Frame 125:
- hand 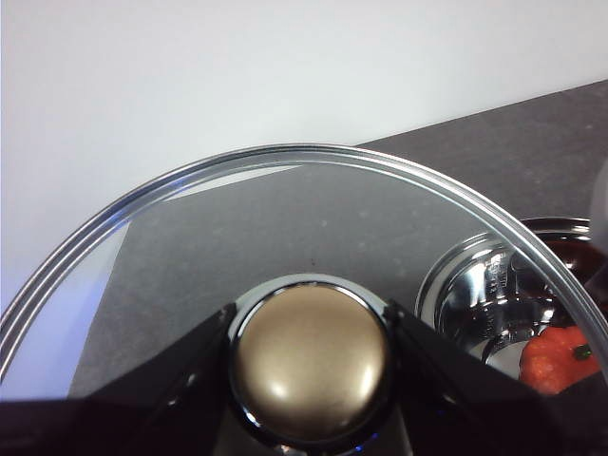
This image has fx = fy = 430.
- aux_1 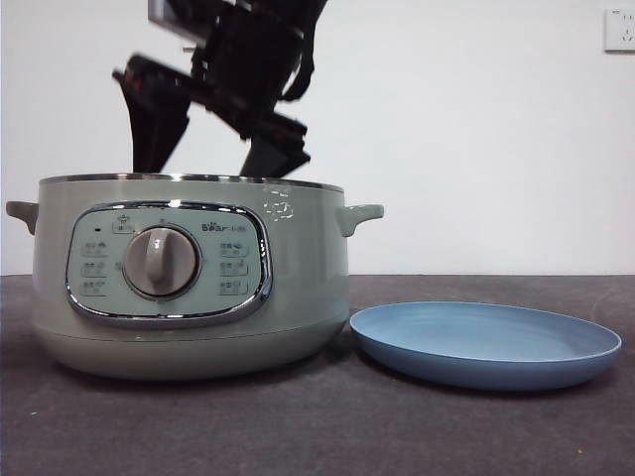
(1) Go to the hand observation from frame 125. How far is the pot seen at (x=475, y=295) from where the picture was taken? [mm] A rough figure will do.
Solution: It's 415 mm away.
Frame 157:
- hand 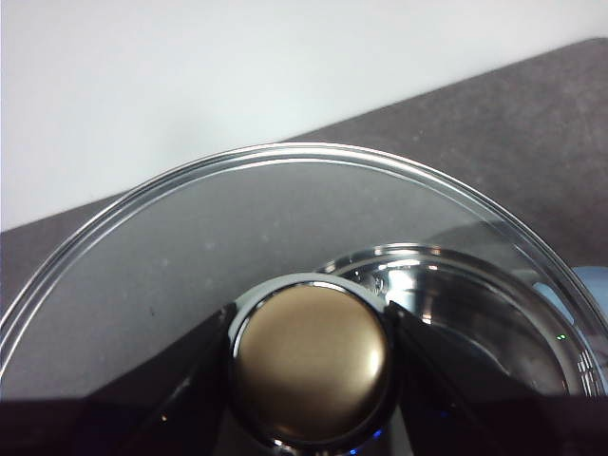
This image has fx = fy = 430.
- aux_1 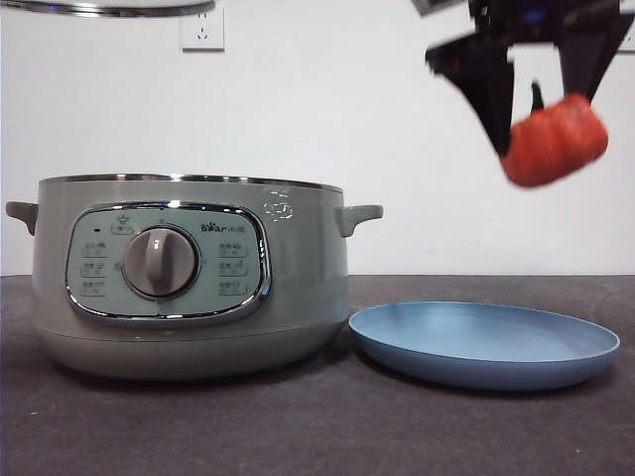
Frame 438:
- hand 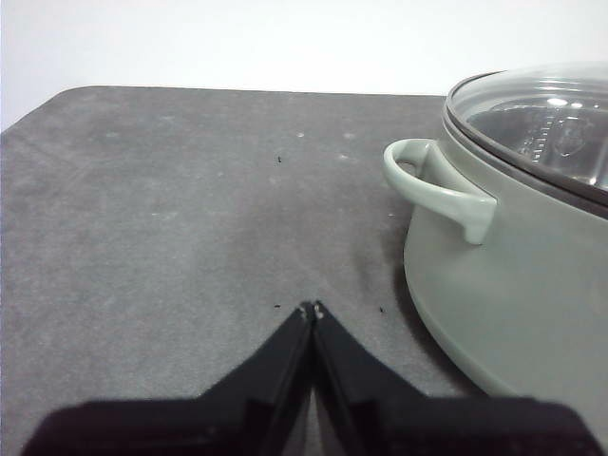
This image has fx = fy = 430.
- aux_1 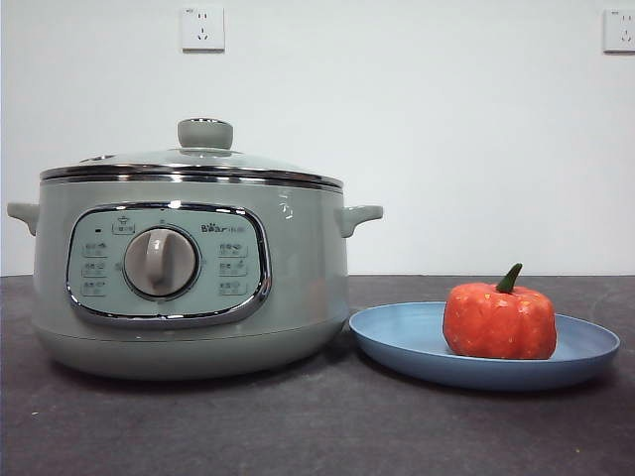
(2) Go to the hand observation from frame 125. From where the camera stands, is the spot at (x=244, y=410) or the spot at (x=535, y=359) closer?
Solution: The spot at (x=244, y=410) is closer to the camera.
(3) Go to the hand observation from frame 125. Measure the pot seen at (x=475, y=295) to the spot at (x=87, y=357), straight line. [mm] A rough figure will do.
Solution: About 519 mm apart.
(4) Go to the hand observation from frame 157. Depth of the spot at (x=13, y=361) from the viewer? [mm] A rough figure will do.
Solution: 177 mm.
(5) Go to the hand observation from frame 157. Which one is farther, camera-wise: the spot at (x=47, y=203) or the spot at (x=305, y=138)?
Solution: Looks like the spot at (x=305, y=138).
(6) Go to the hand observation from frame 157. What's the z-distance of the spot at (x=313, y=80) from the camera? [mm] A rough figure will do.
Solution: Estimated at 760 mm.
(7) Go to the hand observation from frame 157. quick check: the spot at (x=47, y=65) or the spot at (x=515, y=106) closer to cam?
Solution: The spot at (x=47, y=65) is closest.
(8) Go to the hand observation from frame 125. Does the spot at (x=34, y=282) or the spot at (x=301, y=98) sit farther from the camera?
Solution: the spot at (x=301, y=98)
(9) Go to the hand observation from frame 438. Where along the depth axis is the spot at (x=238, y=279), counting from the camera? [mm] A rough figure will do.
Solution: 327 mm from the camera.
